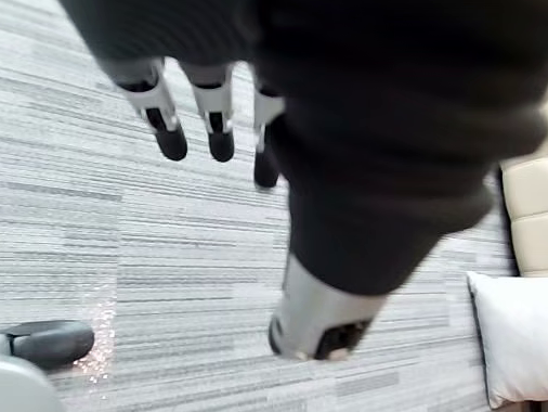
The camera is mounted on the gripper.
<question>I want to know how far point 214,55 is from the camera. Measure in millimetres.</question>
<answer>64 millimeters, roughly.</answer>
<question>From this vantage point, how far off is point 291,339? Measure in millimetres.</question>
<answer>The camera is 98 millimeters from point 291,339.</answer>
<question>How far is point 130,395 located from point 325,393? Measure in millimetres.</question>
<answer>I'd say 409 millimeters.</answer>
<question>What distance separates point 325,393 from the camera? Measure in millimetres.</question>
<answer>Roughly 706 millimeters.</answer>
